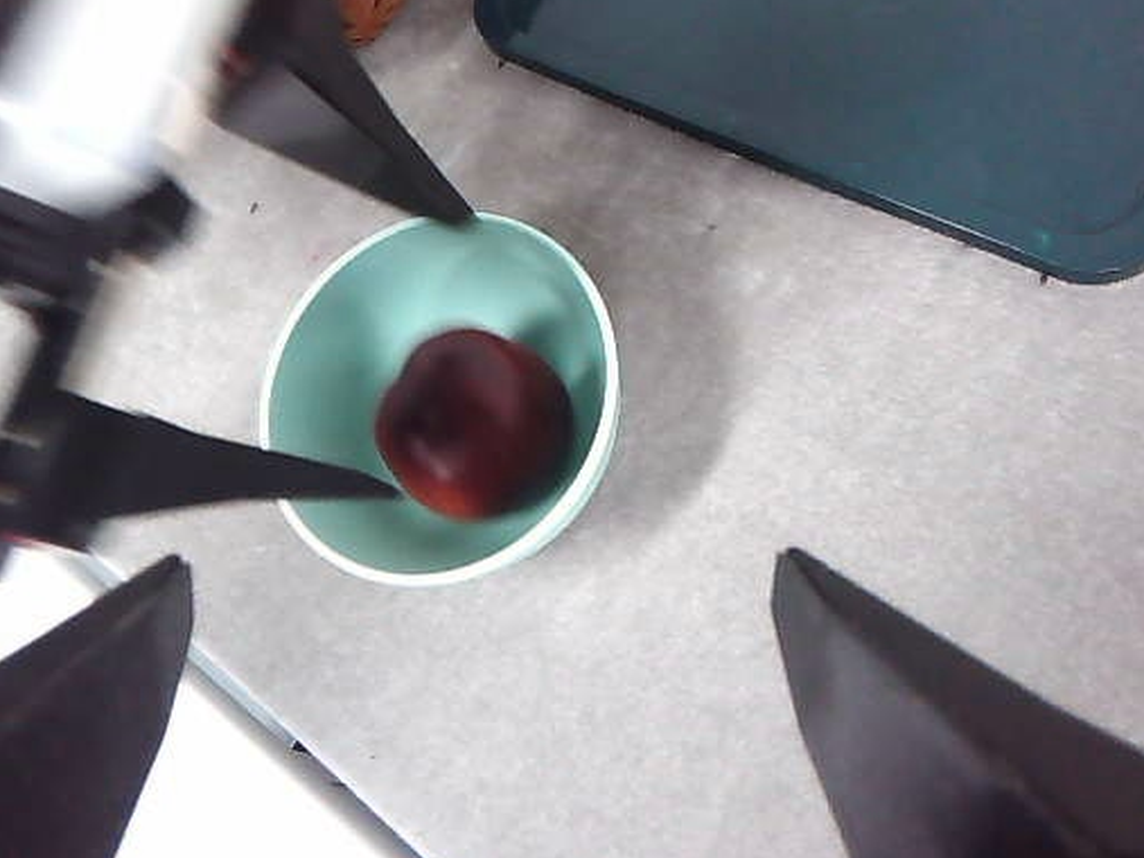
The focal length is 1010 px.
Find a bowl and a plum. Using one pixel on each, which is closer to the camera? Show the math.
Bowl: at (337, 317), depth ≈ 35.0 cm
Plum: at (474, 423), depth ≈ 29.8 cm
Comparison: 29.8 < 35.0
Closer to the camera: plum
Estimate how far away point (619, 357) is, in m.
0.353
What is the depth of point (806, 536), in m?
0.312
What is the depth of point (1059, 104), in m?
0.324
